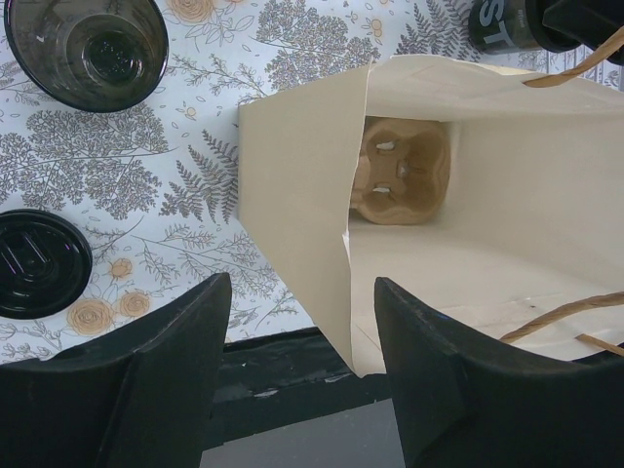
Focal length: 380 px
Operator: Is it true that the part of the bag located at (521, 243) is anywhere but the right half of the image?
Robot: no
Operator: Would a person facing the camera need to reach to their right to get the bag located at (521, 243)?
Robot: no
